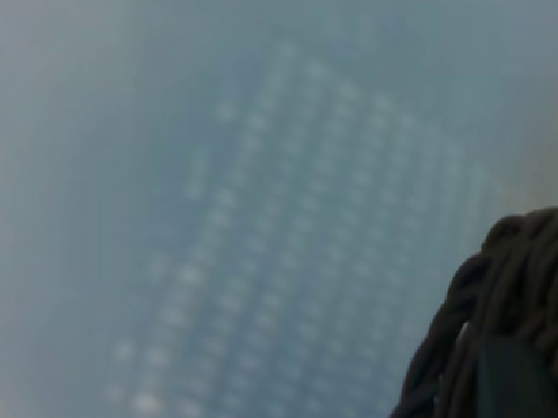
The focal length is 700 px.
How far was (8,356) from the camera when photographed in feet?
0.726

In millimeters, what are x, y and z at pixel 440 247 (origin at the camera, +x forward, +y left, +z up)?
(279, -64, -16)

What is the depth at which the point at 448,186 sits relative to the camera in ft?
0.921

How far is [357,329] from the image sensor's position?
0.867 feet

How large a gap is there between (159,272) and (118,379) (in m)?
0.035

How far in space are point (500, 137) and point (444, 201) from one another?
0.040 m

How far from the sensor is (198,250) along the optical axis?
243mm

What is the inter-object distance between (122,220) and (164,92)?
0.045 m

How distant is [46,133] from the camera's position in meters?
0.224

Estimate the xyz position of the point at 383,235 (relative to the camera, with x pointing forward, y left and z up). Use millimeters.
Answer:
(269, -40, -10)

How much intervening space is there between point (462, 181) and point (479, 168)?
1.0cm

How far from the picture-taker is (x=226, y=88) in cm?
24.7

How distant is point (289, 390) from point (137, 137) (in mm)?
102

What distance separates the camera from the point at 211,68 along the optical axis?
24.4 cm

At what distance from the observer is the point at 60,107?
226 mm

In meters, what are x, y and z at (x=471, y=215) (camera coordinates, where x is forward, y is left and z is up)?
(0.285, -0.079, -0.003)

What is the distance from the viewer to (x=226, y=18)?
9.69 inches

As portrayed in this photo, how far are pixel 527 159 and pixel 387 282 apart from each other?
0.284 ft
